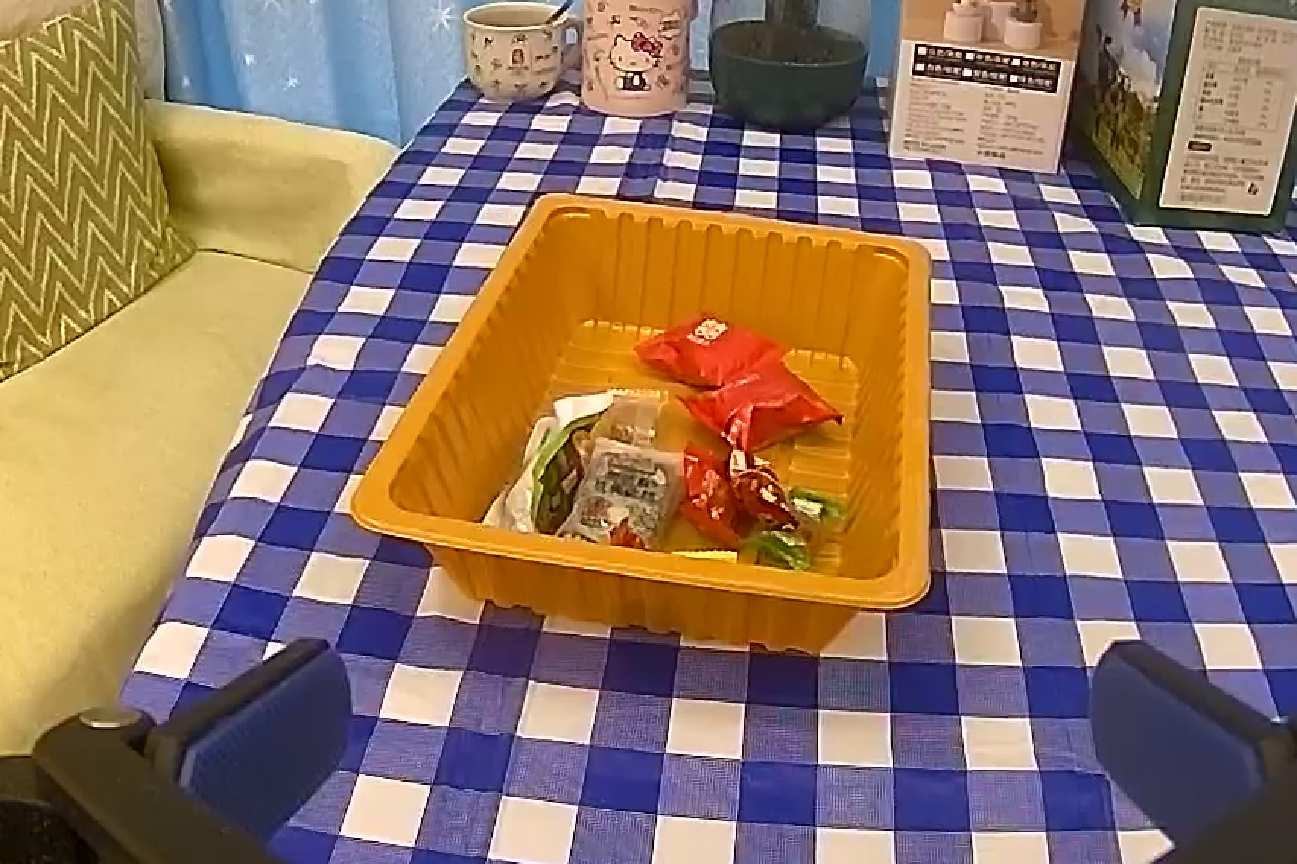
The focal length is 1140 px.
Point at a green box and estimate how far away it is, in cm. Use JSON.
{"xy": [1205, 32], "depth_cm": 70.0}
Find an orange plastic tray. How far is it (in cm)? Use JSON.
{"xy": [587, 280], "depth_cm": 63.0}
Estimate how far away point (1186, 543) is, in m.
0.52
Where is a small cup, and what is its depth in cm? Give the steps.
Location: (520, 54)
Edge pixels: (466, 51), (580, 51)
Apparent size = 580 - 466 = 114 px
True size ≈ 9.6 cm
Distance = focal length · true size / apparent size = 1140 · 9.6 / 114 = 96.0 cm
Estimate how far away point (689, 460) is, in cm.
51.5
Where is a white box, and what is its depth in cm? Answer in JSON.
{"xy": [993, 5], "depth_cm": 78.6}
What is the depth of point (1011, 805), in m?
0.39
